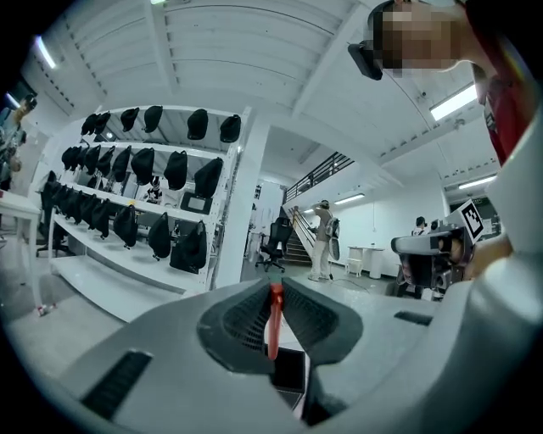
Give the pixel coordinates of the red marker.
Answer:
[275,321]

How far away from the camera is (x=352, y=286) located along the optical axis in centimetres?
207.7

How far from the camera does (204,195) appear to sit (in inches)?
28.43

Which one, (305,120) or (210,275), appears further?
(305,120)

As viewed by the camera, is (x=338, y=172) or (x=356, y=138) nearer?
(x=356, y=138)

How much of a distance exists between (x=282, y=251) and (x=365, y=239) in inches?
104.96

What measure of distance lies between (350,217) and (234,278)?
165.37 inches

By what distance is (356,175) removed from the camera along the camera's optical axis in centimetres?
281.5

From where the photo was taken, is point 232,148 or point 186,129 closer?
point 232,148

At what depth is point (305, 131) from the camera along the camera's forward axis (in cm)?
169.4

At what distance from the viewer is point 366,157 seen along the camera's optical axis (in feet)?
6.645

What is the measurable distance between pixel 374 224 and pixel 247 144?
3.830 m

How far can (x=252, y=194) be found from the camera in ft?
4.403

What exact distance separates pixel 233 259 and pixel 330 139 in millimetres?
2236

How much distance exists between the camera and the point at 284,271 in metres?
2.552

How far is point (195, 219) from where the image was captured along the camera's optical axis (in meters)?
0.691

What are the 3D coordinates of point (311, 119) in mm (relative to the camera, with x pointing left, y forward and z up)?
(-633, 1727, 1563)

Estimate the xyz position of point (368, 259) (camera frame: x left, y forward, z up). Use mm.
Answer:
(-2630, 2927, -1203)
